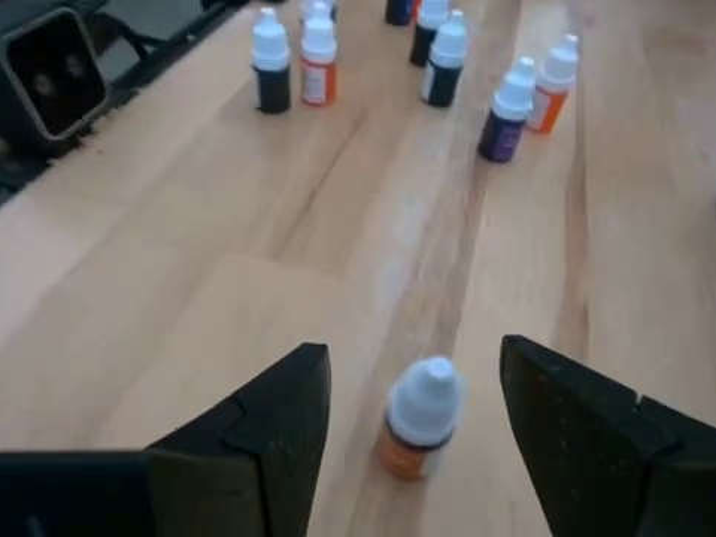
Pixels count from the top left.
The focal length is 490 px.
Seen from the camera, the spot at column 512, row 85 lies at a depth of 215mm.
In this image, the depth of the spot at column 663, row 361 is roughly 172mm.
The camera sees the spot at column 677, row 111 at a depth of 290mm.
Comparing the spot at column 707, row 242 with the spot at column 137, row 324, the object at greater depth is the spot at column 707, row 242.
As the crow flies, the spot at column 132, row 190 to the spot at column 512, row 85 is 173mm.
